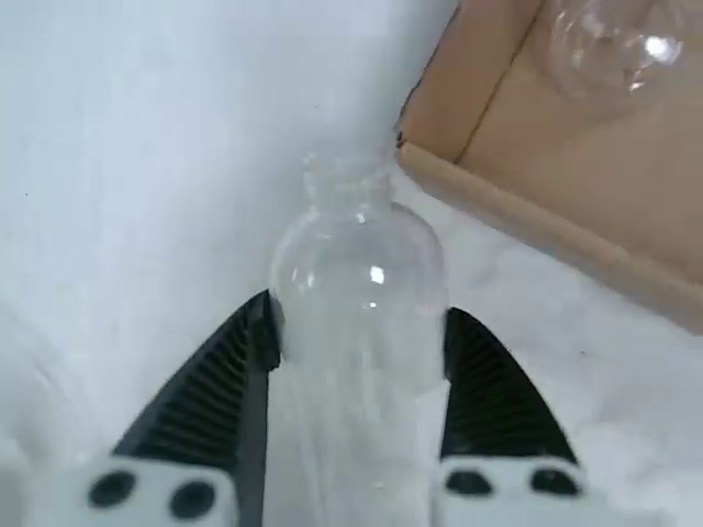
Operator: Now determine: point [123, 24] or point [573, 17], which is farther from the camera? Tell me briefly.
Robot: Point [123, 24], by depth.
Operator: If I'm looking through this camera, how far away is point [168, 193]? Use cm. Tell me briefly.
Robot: Estimated at 21.6 cm.
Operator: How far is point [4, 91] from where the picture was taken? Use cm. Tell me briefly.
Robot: 25.3 cm, roughly.
